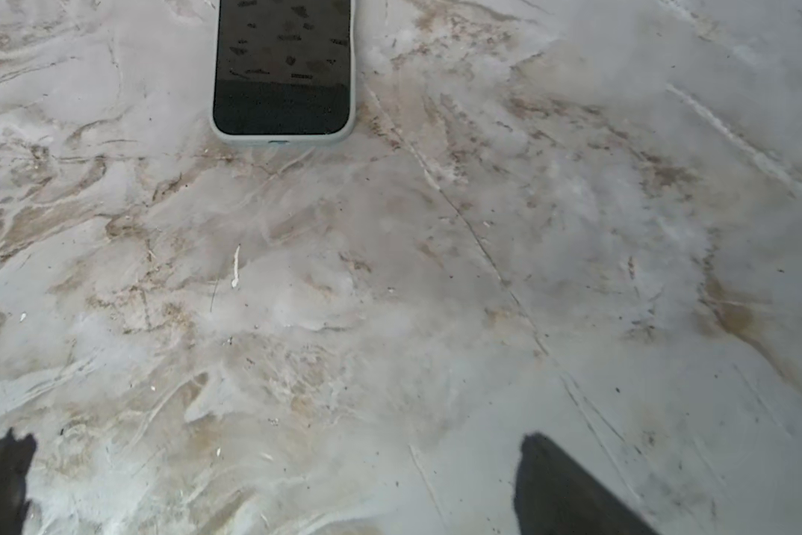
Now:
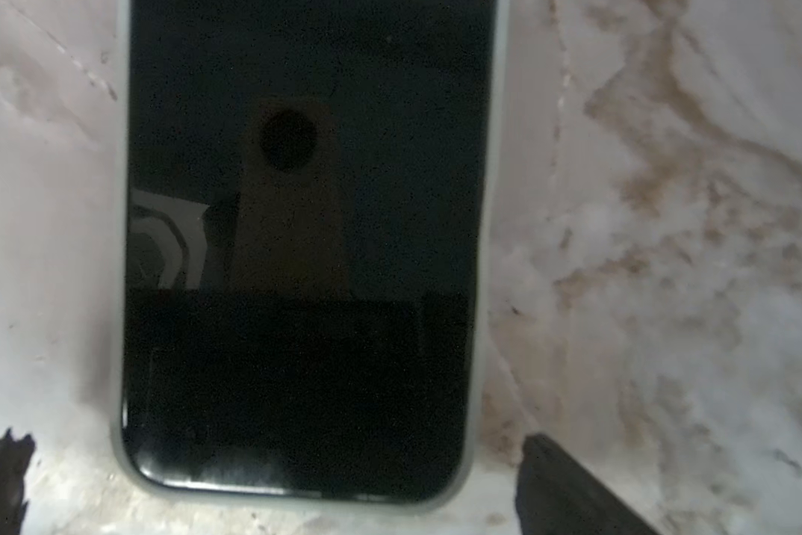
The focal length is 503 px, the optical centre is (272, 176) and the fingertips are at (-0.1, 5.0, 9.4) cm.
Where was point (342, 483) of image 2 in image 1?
[300, 129]
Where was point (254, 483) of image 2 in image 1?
[265, 131]
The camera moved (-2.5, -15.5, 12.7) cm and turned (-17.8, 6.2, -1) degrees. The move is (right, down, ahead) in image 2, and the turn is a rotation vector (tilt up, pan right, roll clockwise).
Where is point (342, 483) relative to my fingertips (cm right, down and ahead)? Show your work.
Match in image 1: (300, 129)
Lens distortion: small
Corrected for the turn = (300, 129) rotated by (17.8, -6.2, 1) degrees = (247, -39)
Parallax in y = -39 - 483 = -522 px
Pixels from centre = -39 - 176 = -215 px
Depth = (focal length * move down - pixels from centre * move ahead) / parallax = (503 * (-15.5) - (-215) * 12.7) / (-522) = (-7796.5 - (-2730.5)) / (-522) = -5066 / (-522) = 9.7 cm
Right of the camera: about 1.3 cm
Down from the camera: about 5.5 cm
From the fingertips = (right, down, depth) - fingertips = (1.3, 5.5, 9.7) - (-0.1, 5.0, 9.4) = (1.4, 0.5, 0.3) cm
Is that point where the fingertips would close? yes
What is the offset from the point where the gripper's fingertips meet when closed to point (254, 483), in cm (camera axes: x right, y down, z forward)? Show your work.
Match in image 1: (265, 131)
Lens distortion: small
Corrected for the turn = (265, 131) rotated by (17.8, -6.2, 1) degrees = (209, -38)
Parallax in y = -38 - 483 = -521 px
Pixels from centre = -38 - 176 = -214 px
Depth = (focal length * move down - pixels from centre * move ahead) / parallax = (503 * (-15.5) - (-214) * 12.7) / (-521) = (-7796.5 - (-2717.8)) / (-521) = -5078.7 / (-521) = 9.7 cm
Right of the camera: about -0.4 cm
Down from the camera: about 5.6 cm
From the fingertips = (right, down, depth) - fingertips = (-0.4, 5.6, 9.7) - (-0.1, 5.0, 9.4) = (-0.3, 0.6, 0.3) cm
Is that point where the fingertips would close? yes
